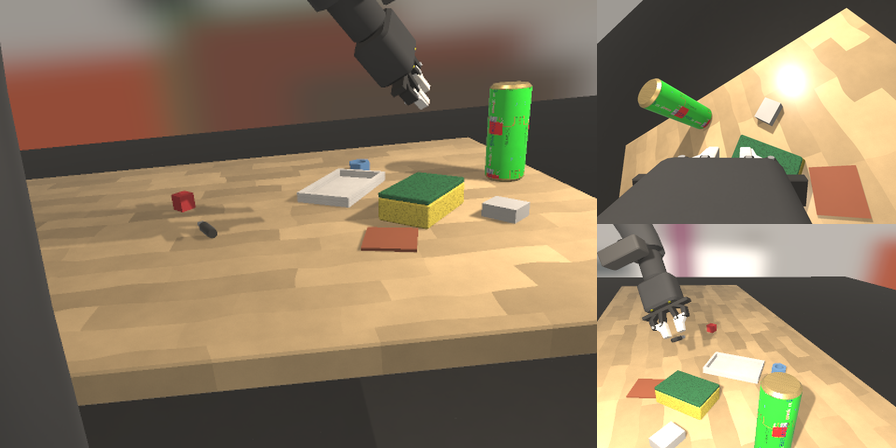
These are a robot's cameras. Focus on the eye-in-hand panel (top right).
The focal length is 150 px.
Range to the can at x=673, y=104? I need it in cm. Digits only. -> 25.4
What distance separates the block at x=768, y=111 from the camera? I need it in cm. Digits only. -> 26.4
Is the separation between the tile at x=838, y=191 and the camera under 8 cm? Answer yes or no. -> no
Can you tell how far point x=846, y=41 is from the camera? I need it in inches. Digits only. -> 10.4
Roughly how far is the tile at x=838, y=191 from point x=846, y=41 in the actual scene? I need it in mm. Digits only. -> 245
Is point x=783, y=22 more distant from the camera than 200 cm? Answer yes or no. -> no
